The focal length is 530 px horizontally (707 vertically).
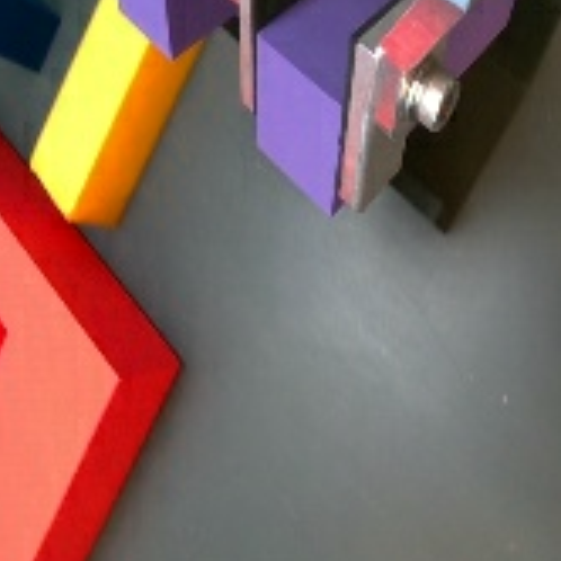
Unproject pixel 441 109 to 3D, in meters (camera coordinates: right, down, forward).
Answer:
(0.035, -0.028, 0.114)

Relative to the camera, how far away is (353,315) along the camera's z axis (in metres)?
0.25

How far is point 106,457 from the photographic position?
0.868 feet

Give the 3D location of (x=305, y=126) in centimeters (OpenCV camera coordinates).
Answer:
(0.7, -3.2, 14.3)

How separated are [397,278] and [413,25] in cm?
13.9

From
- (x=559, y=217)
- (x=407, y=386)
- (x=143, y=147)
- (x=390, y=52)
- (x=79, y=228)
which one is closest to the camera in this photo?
(x=390, y=52)

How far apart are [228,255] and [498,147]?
136 mm

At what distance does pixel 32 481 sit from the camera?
10.03 inches

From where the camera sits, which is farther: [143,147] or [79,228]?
[79,228]

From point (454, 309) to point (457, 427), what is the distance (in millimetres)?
38

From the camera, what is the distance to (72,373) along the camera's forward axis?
24.6 centimetres

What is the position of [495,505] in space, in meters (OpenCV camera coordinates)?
(0.091, 0.071, 0.227)

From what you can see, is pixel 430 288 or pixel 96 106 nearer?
pixel 430 288

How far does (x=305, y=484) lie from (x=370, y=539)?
3.5 cm

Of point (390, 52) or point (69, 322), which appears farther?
point (69, 322)

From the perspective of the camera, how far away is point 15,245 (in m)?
0.26

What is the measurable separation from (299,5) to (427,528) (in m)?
0.18

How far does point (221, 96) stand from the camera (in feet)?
0.91

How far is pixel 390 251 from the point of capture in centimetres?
24.4

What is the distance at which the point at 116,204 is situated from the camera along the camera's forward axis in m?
0.29

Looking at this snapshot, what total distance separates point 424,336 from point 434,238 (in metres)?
0.03

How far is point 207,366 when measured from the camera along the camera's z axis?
0.919 feet

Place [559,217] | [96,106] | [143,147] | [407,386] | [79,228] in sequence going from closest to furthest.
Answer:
[559,217]
[407,386]
[96,106]
[143,147]
[79,228]
